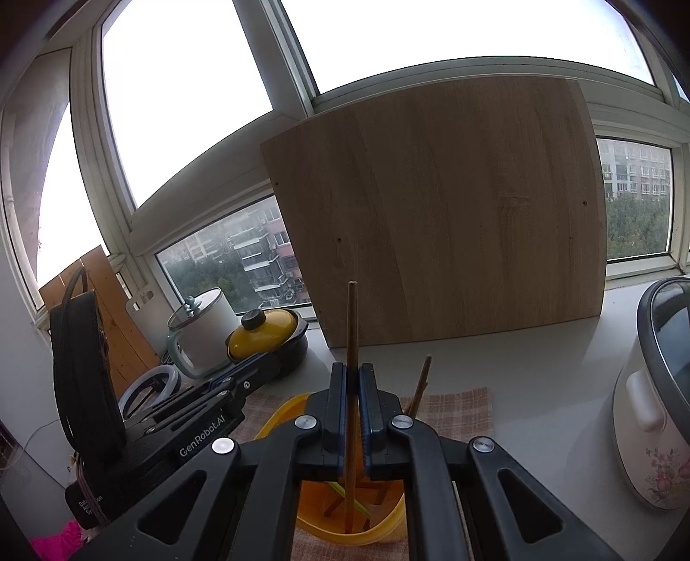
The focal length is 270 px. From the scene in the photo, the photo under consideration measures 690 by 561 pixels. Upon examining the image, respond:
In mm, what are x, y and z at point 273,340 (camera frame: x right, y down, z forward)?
(-134, 73, 464)

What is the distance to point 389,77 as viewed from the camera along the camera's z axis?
332mm

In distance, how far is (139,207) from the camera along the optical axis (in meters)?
0.584

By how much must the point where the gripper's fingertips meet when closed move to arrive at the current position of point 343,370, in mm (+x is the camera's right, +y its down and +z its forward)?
(-3, -6, -15)

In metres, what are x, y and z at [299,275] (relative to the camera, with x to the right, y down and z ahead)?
(-0.117, -0.062, 0.640)

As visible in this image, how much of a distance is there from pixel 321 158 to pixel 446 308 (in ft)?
1.035

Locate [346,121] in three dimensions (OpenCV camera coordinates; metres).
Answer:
(-0.002, -0.268, 0.331)

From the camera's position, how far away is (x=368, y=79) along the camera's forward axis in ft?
1.132

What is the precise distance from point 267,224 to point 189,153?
27.7 cm

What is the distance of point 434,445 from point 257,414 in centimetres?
43.5

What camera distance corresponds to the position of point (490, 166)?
30.2 centimetres

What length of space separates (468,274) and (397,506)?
34.6 cm

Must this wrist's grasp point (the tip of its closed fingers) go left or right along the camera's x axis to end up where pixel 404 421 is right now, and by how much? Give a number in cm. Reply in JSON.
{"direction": "right", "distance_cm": 1.8}

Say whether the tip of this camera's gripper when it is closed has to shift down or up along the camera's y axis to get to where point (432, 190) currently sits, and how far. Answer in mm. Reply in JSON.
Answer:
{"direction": "up", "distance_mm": 195}

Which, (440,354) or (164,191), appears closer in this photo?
(440,354)

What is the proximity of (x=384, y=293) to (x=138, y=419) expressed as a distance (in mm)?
390

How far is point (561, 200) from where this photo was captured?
0.282 metres

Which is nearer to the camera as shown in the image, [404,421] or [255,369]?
[404,421]

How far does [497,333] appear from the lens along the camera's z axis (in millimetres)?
411

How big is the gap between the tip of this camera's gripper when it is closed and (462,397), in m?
0.276

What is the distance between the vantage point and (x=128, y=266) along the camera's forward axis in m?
0.665

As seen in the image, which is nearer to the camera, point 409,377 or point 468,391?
point 468,391

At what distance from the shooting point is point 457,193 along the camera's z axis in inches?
13.24

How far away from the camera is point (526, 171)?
0.934 feet

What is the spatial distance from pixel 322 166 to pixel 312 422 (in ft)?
1.274

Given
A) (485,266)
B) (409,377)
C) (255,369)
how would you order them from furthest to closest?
(409,377) > (485,266) > (255,369)

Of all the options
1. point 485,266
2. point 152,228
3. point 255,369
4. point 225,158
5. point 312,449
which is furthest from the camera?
point 152,228
